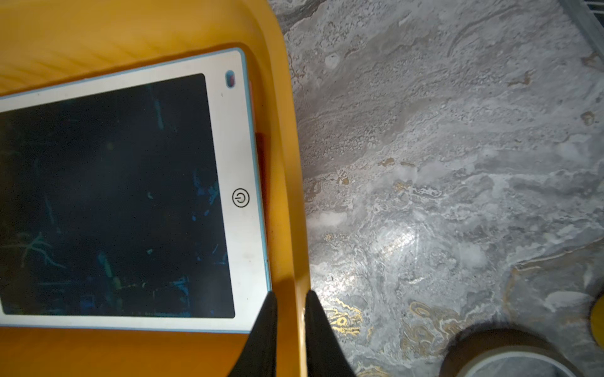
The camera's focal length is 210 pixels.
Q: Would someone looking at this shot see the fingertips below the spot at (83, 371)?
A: No.
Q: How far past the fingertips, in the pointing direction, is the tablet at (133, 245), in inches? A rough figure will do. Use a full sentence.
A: The approach-axis offset between the TCP and the tablet at (133, 245) is 3 inches.
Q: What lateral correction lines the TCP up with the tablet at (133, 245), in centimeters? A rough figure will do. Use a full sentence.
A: To line the gripper up with the tablet at (133, 245), it needs to move 13 centimeters to the left.
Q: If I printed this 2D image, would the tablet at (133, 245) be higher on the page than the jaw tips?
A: Yes.
